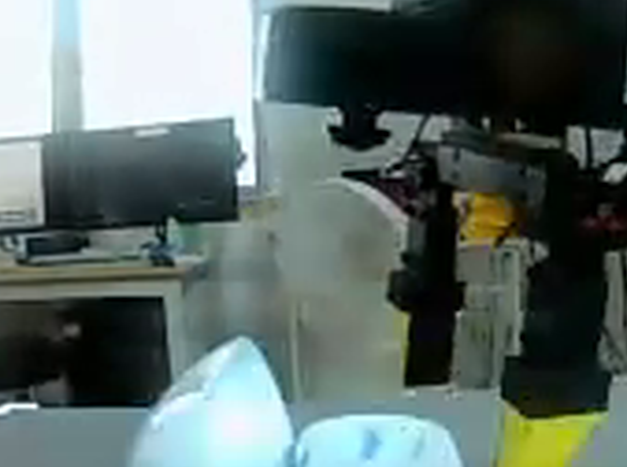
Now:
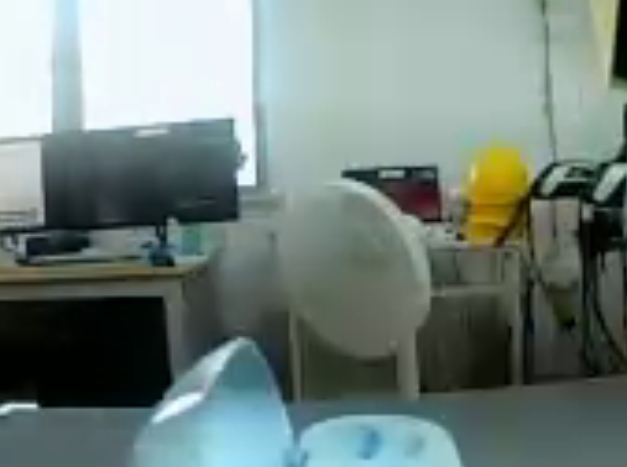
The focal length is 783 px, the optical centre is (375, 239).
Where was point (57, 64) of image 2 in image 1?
[57, 64]
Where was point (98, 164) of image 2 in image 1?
[97, 164]
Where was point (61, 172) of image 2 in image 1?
[60, 171]
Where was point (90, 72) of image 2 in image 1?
[90, 72]
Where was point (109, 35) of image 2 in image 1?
[110, 35]
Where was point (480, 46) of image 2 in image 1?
hidden
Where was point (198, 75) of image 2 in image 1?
[198, 75]
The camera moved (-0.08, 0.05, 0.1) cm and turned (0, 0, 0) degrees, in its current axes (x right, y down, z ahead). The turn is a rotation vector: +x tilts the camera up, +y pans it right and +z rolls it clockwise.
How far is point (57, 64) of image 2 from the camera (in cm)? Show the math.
Same point in image 1: (57, 64)
Lens distortion: too large to triangulate
Depth ≈ 280.9 cm
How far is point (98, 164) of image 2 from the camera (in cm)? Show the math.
Same point in image 1: (97, 164)
Lens distortion: too large to triangulate
Depth ≈ 246.9 cm
